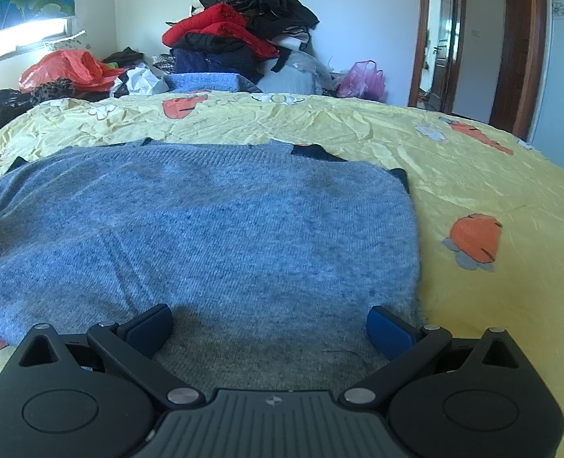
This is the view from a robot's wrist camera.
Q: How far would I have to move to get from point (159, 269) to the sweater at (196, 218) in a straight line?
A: Somewhere around 4.1 cm.
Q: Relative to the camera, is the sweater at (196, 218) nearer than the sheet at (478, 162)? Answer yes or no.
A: yes
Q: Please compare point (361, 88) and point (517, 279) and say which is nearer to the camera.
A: That's point (517, 279).
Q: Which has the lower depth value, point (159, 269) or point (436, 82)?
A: Point (159, 269), it seems.
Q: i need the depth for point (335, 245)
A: Approximately 18.0 cm.
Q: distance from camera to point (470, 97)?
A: 306.8 cm, roughly.
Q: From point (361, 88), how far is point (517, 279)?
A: Just about 192.2 cm.
